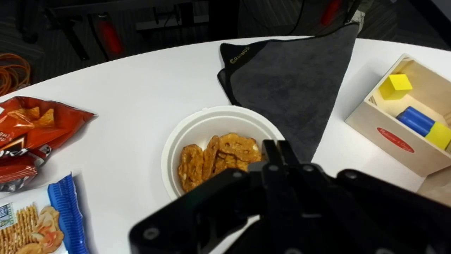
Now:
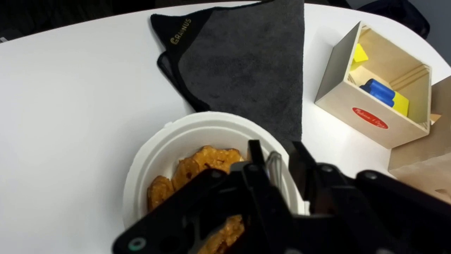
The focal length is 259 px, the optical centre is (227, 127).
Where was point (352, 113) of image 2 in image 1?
[377, 132]
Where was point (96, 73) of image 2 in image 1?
[176, 78]
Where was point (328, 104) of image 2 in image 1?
[355, 123]
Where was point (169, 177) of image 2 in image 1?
[202, 148]
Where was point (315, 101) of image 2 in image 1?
[345, 119]
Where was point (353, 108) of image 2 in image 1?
[378, 128]
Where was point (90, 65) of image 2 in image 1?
[174, 72]
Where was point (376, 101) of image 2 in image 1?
[396, 121]
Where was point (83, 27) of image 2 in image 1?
[176, 49]
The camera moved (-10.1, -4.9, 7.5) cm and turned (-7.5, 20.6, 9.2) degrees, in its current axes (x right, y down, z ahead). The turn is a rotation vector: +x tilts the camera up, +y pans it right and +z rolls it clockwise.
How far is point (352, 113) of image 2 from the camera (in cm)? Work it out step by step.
In image 1: (377, 132)
Lens distortion: small
Corrected for the turn = (377, 132) rotated by (7.5, -20.6, -9.2) degrees = (268, 85)
Parallax in x = 268 - 352 = -84 px
Pixels from centre = 268 - 227 = 41 px
Depth = (focal length * move right - pixels from centre * move ahead) / parallax = (259 * (-10.1) - 41 * 7.5) / (-84) = (-2615.9 - 307.5) / (-84) = -2923.4 / (-84) = 34.8 cm
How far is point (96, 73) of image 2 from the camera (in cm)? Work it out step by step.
In image 1: (176, 78)
Lens distortion: small
Corrected for the turn = (176, 78) rotated by (7.5, -20.6, -9.2) degrees = (51, 50)
Parallax in x = 51 - 96 = -45 px
Pixels from centre = 51 - 227 = -176 px
Depth = (focal length * move right - pixels from centre * move ahead) / parallax = (259 * (-10.1) - (-176) * 7.5) / (-45) = (-2615.9 - (-1320)) / (-45) = -1295.9 / (-45) = 28.8 cm
